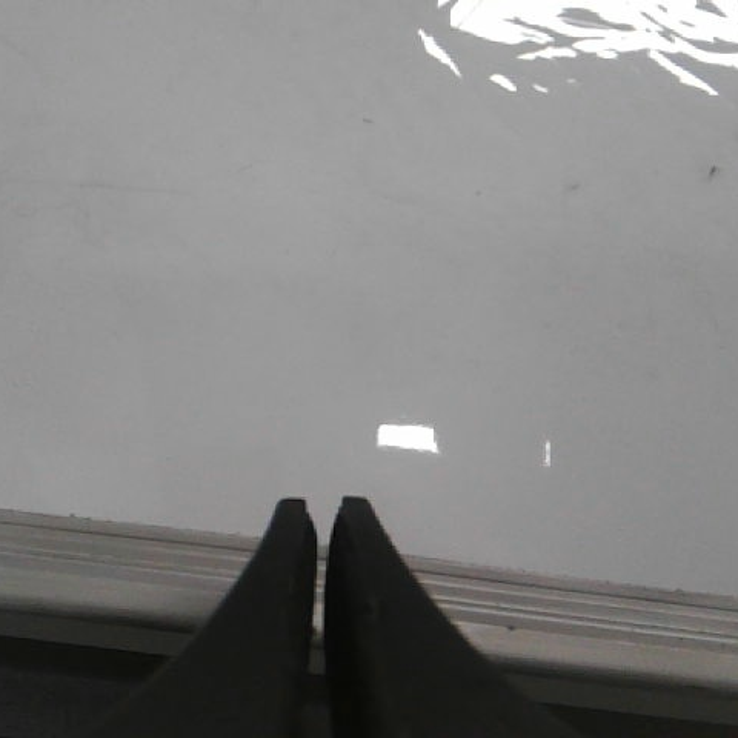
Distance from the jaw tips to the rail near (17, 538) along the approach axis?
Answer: It's 4.4 centimeters.
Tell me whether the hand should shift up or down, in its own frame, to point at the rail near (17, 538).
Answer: Shift down.
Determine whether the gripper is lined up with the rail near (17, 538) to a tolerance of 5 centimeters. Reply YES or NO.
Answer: NO
